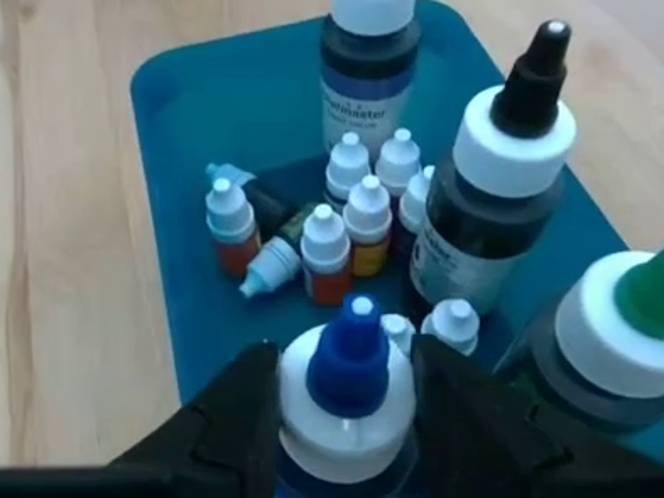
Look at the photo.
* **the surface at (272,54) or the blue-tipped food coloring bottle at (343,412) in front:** blue-tipped food coloring bottle at (343,412)
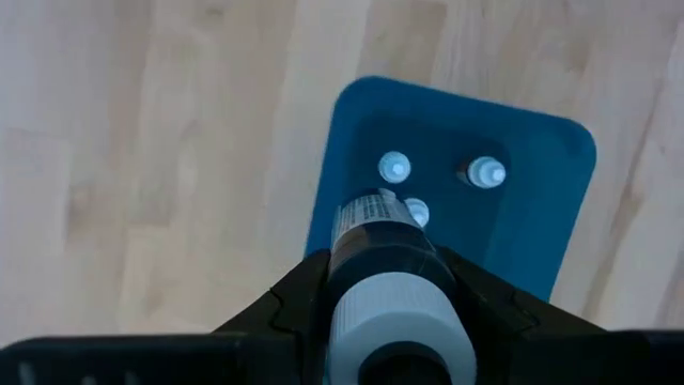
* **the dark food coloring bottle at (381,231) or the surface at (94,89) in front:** dark food coloring bottle at (381,231)
